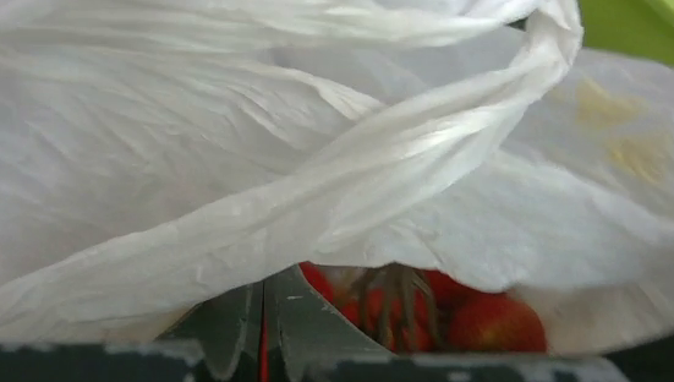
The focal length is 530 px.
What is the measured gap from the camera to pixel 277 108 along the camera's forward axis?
0.464 ft

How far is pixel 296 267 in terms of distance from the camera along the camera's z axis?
120 millimetres

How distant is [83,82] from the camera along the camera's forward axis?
0.471 feet

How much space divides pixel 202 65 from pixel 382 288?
0.313ft

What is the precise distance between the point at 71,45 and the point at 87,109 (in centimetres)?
1.9

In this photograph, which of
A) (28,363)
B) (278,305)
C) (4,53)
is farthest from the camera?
(4,53)

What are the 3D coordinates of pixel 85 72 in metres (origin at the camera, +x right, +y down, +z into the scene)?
(-0.072, -0.034, 0.144)

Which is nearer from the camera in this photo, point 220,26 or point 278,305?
point 278,305

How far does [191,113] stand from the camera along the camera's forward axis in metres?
0.14

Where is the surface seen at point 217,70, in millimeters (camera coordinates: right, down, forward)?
(-33, -33, 143)

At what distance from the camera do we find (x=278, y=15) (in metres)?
0.14

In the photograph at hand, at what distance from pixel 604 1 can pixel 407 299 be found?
0.562 ft

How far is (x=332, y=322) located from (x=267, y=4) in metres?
0.09

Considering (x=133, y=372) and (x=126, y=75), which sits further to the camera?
(x=126, y=75)

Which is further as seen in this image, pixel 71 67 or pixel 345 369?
pixel 71 67

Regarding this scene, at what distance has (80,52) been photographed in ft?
0.47

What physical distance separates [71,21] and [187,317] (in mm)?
101

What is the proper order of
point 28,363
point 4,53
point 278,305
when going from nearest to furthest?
point 28,363
point 278,305
point 4,53

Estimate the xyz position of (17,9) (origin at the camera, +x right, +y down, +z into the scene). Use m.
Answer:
(-0.090, -0.051, 0.138)

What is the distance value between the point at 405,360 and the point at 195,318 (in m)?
0.06

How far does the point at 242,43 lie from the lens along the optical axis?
0.476 ft

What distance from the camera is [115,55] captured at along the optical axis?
0.14 metres

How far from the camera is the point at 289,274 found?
0.374 feet
